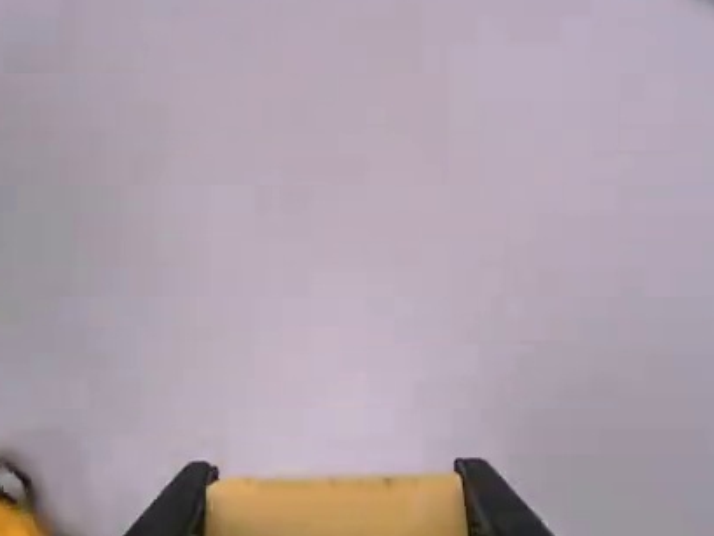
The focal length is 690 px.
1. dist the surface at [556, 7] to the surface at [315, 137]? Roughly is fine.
12 centimeters
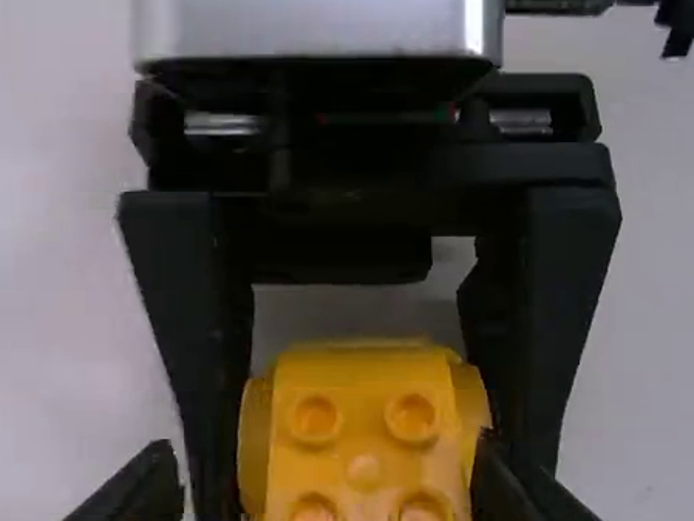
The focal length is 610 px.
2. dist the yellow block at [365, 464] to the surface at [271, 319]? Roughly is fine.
9 centimeters
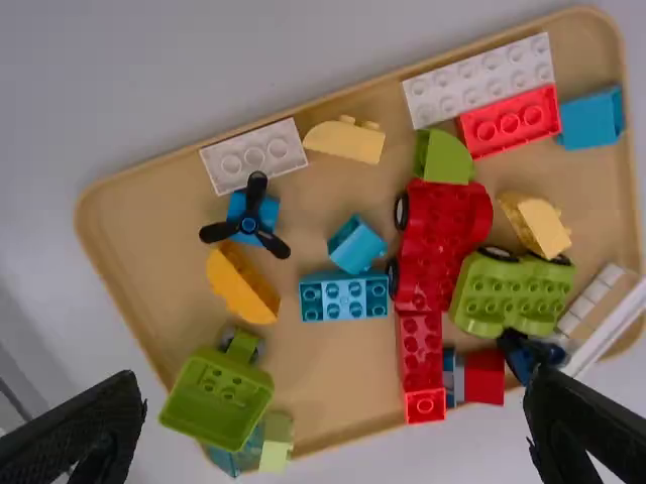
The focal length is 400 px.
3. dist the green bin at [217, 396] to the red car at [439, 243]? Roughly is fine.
20 centimeters
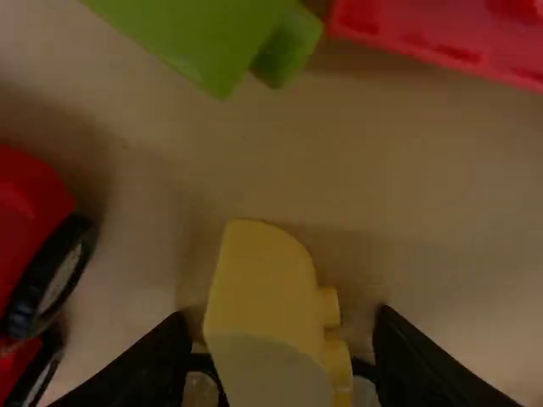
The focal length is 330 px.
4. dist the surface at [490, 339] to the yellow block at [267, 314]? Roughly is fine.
8 centimeters
